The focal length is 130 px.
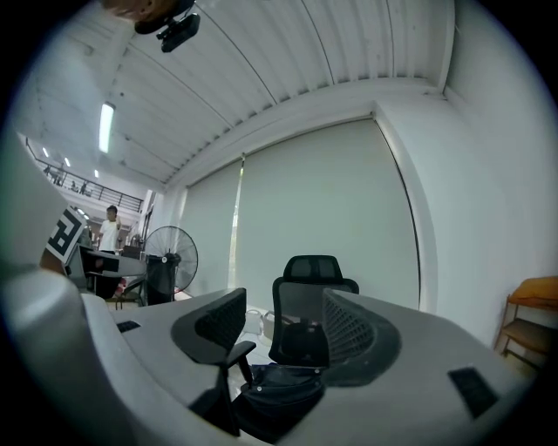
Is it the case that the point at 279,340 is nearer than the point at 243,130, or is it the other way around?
the point at 279,340

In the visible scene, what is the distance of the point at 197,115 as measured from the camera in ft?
4.719

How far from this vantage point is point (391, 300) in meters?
0.739

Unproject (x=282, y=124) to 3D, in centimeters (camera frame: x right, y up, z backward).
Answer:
(1.4, 130.1, -148.5)

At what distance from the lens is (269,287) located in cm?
122.5

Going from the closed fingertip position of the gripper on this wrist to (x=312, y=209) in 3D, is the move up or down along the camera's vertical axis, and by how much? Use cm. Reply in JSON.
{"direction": "up", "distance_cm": 18.4}

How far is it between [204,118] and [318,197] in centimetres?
206.4

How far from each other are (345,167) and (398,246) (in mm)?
857

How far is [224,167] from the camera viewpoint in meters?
2.150

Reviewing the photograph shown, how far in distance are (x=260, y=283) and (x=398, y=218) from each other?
4.609 feet

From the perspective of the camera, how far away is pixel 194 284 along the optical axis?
1779mm

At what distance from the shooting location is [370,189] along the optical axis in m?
1.017

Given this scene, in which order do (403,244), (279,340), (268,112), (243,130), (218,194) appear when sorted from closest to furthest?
(279,340), (403,244), (268,112), (243,130), (218,194)

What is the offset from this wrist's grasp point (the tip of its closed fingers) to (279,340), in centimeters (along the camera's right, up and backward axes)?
(-0.3, -69.2, -56.9)

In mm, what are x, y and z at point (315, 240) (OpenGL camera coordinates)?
(303, -156, -1140)

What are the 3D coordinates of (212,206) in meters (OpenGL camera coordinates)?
(-1.122, 0.269, -2.000)

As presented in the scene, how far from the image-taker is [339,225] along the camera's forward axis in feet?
3.532

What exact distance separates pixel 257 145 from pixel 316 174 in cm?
107.3

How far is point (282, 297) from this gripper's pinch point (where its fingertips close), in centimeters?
86.0

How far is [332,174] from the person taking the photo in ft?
3.976

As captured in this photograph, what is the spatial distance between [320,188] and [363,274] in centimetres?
85.8

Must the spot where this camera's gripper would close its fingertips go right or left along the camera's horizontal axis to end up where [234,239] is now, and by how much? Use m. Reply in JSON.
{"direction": "left", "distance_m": 0.580}

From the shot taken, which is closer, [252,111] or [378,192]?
[378,192]

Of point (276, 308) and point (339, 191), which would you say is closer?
point (276, 308)

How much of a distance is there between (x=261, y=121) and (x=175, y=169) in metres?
2.509

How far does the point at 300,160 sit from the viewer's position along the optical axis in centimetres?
143.3

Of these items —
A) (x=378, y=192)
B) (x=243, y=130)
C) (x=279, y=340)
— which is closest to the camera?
(x=279, y=340)
